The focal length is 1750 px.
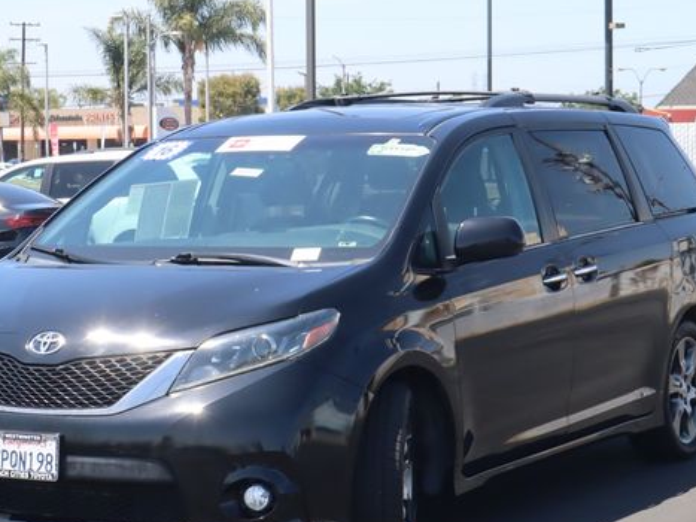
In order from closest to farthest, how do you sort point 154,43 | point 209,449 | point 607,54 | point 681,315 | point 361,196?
point 209,449
point 361,196
point 681,315
point 607,54
point 154,43

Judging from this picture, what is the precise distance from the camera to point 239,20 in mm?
62134

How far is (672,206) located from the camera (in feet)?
30.2

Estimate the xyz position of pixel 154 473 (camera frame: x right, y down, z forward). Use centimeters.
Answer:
(-65, 72, 590)

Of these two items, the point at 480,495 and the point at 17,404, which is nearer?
the point at 17,404

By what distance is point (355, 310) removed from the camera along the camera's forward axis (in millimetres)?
6312

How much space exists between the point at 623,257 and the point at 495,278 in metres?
1.31

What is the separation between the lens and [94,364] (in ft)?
19.8

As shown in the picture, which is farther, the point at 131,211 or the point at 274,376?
the point at 131,211

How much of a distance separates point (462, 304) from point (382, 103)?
6.04ft

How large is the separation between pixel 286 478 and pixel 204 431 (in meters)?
0.33

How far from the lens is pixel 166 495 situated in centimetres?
595

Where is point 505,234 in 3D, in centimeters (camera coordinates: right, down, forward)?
(62, -10, 691)

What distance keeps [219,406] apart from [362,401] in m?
0.55

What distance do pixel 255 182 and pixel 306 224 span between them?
42 centimetres

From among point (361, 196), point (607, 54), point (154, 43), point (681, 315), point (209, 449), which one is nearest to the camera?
point (209, 449)

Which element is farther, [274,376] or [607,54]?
[607,54]

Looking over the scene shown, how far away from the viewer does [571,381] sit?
7.69 metres

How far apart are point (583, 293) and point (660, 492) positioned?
44.4 inches

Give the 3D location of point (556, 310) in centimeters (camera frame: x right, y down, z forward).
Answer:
(90, 22, 759)

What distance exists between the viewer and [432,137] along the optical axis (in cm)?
731

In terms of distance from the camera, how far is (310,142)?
745 centimetres

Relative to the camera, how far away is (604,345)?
26.3ft
